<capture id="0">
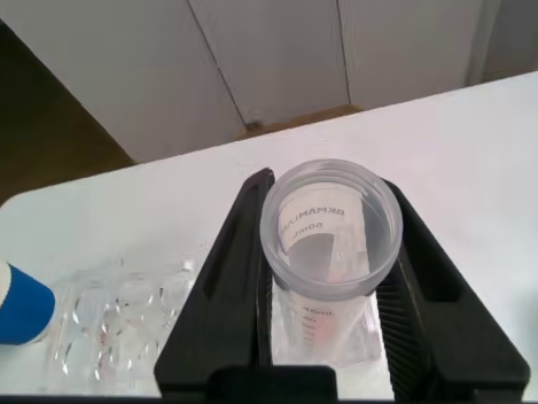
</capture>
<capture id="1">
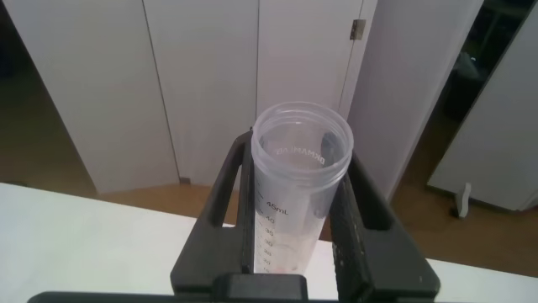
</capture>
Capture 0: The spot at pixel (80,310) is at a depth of 12 inches.
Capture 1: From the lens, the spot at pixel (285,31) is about 32 inches away.
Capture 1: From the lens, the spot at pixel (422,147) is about 67 inches away.
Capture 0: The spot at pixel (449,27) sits 34 inches from the camera.
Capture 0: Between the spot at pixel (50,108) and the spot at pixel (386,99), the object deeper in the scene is the spot at pixel (50,108).
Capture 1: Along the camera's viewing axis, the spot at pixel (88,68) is 39 inches out.
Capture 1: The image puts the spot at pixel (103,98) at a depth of 43 inches.
